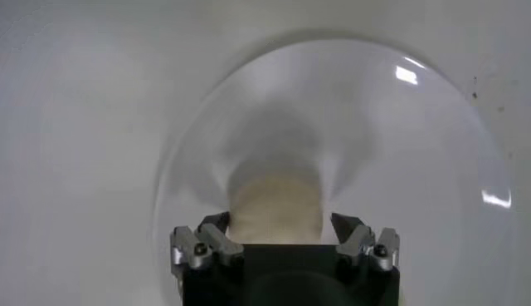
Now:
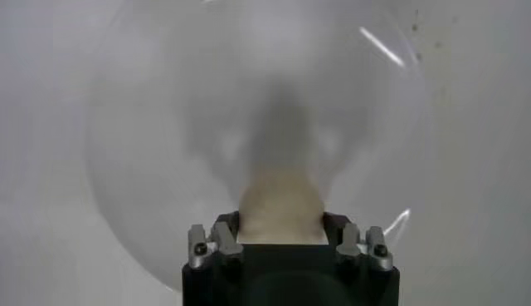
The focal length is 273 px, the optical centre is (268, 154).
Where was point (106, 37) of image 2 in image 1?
[172, 131]
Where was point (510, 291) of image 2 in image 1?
out of view
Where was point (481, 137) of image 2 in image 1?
out of view
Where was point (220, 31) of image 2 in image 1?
[288, 116]
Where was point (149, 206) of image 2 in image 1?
out of view
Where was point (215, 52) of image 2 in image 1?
[284, 139]
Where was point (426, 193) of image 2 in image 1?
[511, 265]
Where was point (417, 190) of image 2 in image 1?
[502, 262]
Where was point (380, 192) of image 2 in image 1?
[463, 268]
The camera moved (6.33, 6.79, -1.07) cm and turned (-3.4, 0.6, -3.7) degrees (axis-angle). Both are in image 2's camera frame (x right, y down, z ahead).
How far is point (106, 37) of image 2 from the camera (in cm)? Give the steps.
Match in image 1: (172, 131)
Lens distortion: small
With the camera's turn undone = (172, 131) rotated by (3.4, -0.6, 3.7) degrees = (170, 108)
Shift in y = 108 - 37 = 71 px
Pixels from centre = 108 - 154 = -46 px
Depth = (focal length * move down - pixels from centre * move ahead) / shift = (273 * 6.79 - (-46) * (-1.07)) / 71 = (1853.67 - 49.22) / 71 = 1804.45 / 71 = 25.4 cm
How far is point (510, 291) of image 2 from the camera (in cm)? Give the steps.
Match in image 1: out of view, so can't triangulate
Depth: about 30.6 cm
